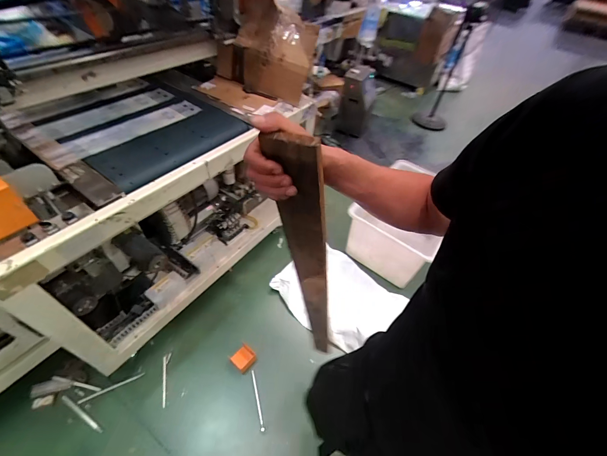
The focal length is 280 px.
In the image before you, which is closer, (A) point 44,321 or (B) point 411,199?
(B) point 411,199

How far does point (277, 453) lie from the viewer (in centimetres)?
117.4

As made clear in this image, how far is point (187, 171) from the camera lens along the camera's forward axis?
988 millimetres

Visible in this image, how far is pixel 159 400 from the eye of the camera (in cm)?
124.1

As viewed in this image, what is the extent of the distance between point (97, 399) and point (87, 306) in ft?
1.590

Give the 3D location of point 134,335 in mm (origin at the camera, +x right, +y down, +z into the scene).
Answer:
(-733, 464, 1211)

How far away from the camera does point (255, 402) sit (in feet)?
4.166

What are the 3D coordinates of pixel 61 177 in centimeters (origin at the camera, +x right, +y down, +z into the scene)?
(-79.2, -16.6, 91.8)

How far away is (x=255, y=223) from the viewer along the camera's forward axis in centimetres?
171.8

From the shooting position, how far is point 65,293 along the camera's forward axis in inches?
40.02

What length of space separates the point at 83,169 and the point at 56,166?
0.090 metres

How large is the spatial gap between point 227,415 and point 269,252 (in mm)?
855

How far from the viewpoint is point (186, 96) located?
1349mm

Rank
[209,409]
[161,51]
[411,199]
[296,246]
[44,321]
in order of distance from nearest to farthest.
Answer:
1. [411,199]
2. [296,246]
3. [44,321]
4. [161,51]
5. [209,409]

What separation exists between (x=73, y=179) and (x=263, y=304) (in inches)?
41.25

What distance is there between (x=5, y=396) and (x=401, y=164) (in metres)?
2.473

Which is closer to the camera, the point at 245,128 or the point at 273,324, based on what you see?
the point at 245,128

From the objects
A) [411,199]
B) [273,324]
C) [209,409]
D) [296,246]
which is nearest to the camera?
[411,199]

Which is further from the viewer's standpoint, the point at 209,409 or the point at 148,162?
the point at 209,409

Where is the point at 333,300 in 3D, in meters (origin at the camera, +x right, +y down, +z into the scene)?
(0.178, 0.424, 1.635)

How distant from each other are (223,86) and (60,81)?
0.649 meters

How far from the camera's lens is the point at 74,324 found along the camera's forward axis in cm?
90.8

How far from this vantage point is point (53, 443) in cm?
112.6
